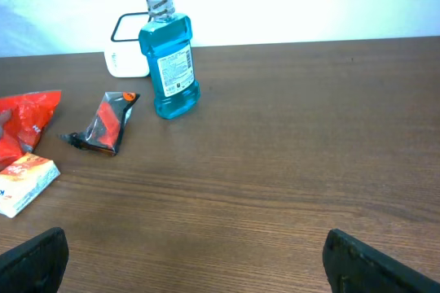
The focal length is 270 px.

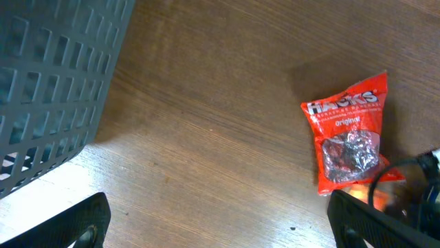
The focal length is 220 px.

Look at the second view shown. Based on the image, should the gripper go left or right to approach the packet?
Right
